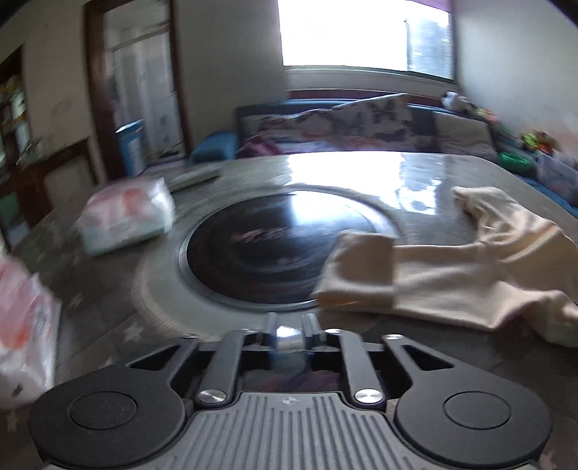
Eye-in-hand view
| nearer item, the spot at pixel (250, 234) vs the spot at pixel (171, 320) | the spot at pixel (171, 320) |
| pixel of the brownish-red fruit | brownish-red fruit not found |
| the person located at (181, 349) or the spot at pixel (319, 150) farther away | not found |
| dark round inset (x, y) | (278, 246) |
| deeper object, the spot at pixel (296, 137) vs the spot at pixel (451, 206) | the spot at pixel (296, 137) |
